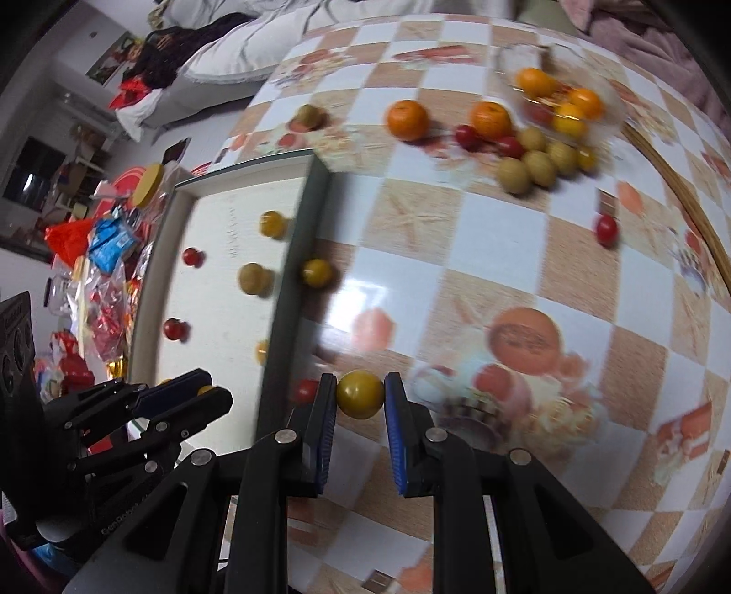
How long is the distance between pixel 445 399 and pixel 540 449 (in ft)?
0.253

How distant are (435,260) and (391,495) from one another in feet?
0.550

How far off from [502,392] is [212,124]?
203.4 centimetres

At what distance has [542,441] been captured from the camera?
14.0 cm

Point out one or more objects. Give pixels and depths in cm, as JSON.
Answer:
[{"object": "tablecloth", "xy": [479, 237], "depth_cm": 17.7}]

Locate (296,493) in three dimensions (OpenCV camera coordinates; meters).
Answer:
(-0.017, 0.050, 0.065)

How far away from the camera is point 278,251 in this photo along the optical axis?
229mm

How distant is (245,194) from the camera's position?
259 millimetres

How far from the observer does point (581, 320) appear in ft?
0.470

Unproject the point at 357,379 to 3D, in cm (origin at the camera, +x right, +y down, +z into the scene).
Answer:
(-0.1, 2.8, 11.6)

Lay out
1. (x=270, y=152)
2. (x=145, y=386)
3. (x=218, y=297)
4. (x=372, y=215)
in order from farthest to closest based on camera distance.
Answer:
(x=270, y=152) > (x=218, y=297) > (x=372, y=215) > (x=145, y=386)

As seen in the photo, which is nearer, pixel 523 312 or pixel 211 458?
pixel 211 458

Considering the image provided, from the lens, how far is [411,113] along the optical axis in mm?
180

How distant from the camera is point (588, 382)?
5.30 inches

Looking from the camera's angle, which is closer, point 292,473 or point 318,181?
point 292,473

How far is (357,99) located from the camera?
23.9 centimetres

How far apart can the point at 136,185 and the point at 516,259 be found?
1112mm

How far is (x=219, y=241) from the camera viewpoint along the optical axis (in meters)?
0.258
